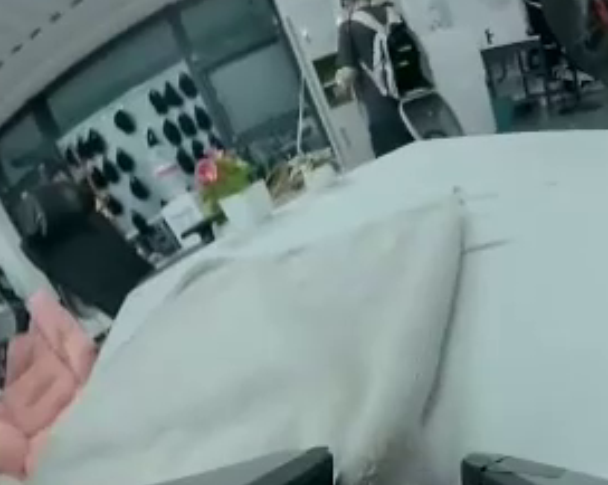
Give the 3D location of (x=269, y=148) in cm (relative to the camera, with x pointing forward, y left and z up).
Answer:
(349.7, 36.4, 94.4)

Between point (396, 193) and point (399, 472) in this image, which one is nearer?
point (399, 472)

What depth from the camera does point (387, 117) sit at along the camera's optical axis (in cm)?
200.7

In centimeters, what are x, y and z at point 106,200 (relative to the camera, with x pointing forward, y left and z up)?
(358.8, 211.2, 48.0)

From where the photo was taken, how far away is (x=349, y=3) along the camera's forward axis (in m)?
2.02

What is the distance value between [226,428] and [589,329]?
0.17 metres

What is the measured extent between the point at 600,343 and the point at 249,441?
0.524ft

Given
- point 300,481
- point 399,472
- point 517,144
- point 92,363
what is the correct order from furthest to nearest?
point 92,363
point 517,144
point 399,472
point 300,481

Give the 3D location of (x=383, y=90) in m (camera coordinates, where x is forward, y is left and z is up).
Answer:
(1.962, -0.441, 0.932)

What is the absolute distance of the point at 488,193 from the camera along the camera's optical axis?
29.8cm

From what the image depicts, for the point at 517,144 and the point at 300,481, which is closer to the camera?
the point at 300,481

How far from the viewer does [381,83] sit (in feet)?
6.42

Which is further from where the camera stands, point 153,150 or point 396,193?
point 153,150

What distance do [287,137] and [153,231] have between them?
1.72 m

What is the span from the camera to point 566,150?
31.8cm

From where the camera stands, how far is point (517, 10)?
2.75 meters

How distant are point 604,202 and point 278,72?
357.0 centimetres

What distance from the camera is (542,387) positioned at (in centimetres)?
10.3

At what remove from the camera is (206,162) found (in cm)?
61.4

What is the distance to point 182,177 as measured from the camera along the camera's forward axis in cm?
308.2

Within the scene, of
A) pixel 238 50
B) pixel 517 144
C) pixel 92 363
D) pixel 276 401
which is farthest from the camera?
pixel 238 50

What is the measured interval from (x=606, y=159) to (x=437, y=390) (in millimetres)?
314

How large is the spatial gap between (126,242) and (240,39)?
270.4cm
